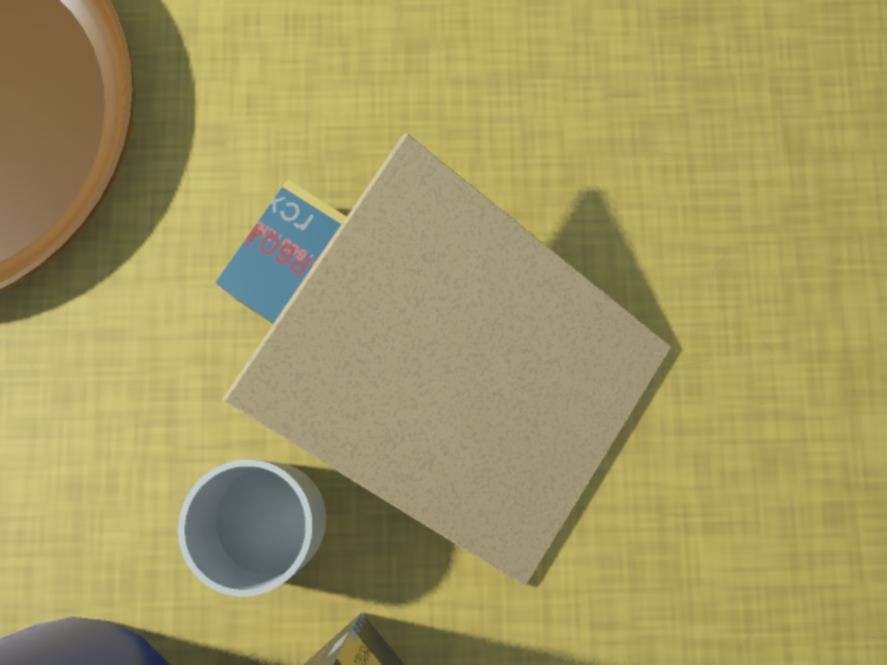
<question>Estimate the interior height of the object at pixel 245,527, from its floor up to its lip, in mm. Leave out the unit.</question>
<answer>42</answer>
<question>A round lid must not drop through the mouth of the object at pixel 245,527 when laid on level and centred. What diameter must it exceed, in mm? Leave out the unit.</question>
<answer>44</answer>
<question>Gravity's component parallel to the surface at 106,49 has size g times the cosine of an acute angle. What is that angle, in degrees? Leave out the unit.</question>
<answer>63</answer>
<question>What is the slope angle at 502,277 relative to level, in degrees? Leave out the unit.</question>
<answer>24</answer>
